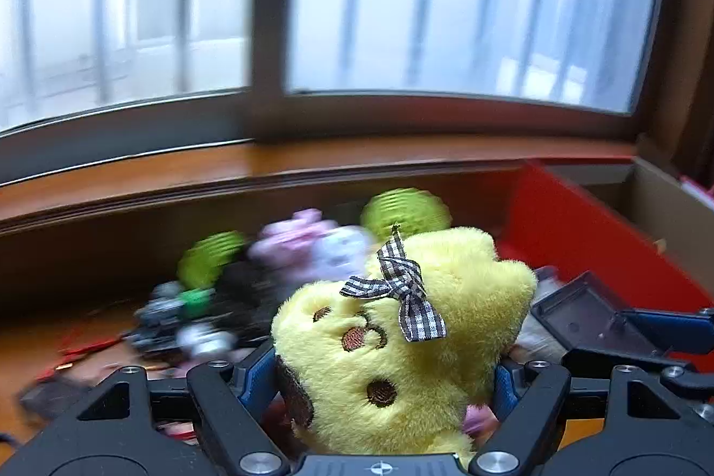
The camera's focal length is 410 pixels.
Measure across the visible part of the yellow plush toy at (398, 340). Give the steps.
Actual size ≈ 7.6 cm
Edges: (271, 329), (507, 350)
Size in the image = sqrt((507 - 271)^2 + (350 - 329)^2) = 237 px
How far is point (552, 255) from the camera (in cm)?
38.4
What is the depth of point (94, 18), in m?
0.36
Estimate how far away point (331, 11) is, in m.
0.50
